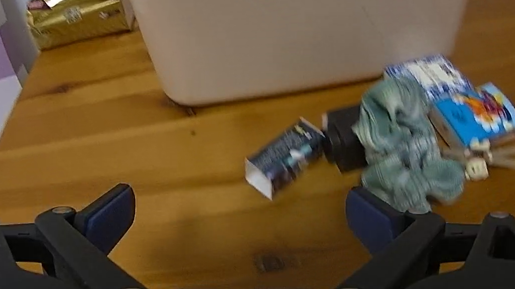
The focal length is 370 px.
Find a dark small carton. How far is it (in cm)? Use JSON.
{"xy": [284, 157], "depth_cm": 23.0}
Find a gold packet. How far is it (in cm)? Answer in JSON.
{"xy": [74, 13], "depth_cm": 41.7}
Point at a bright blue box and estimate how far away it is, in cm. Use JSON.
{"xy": [477, 118], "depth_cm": 23.2}
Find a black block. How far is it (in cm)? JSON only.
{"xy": [344, 138], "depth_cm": 22.6}
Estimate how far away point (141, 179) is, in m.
0.261
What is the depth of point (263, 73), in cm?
28.5
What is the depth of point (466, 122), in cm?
23.1
